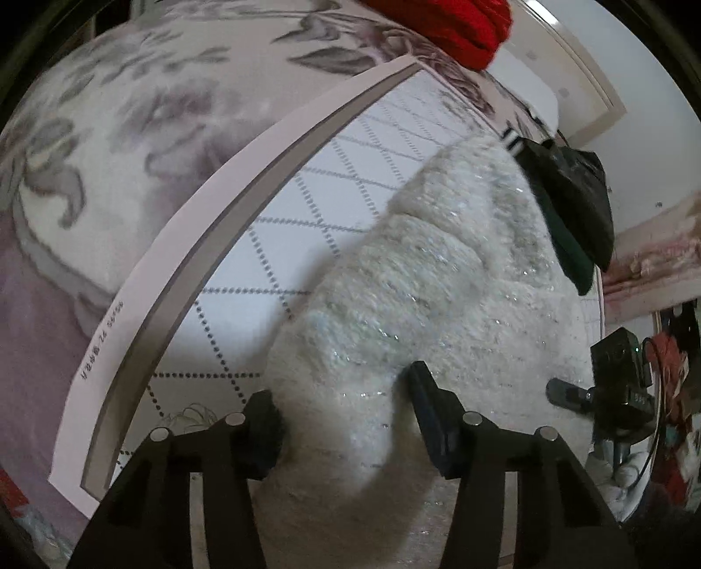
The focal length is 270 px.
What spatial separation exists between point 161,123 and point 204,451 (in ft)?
0.91

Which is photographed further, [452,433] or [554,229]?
[554,229]

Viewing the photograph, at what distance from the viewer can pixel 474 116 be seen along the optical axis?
0.45 metres

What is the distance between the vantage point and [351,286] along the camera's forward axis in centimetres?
11.8

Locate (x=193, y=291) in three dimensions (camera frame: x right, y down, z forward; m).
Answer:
(-0.108, -0.003, 0.159)

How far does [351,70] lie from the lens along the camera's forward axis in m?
0.30

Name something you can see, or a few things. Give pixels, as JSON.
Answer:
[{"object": "floral purple bedspread", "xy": [109, 145]}]

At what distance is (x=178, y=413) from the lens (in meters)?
0.14

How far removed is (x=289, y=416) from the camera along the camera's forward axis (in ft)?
0.32

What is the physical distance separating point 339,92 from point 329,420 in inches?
14.16

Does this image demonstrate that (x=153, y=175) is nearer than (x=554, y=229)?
Yes

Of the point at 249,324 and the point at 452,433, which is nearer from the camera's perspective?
the point at 452,433

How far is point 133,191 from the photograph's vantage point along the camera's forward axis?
14.8 cm

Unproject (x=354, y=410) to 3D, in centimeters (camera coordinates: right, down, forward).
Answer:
(0.1, 4.6, 10.1)

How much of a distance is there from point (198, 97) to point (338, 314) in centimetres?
28.1

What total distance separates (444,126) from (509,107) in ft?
2.08

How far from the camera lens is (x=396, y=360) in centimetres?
11.4

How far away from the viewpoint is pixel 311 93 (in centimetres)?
25.2
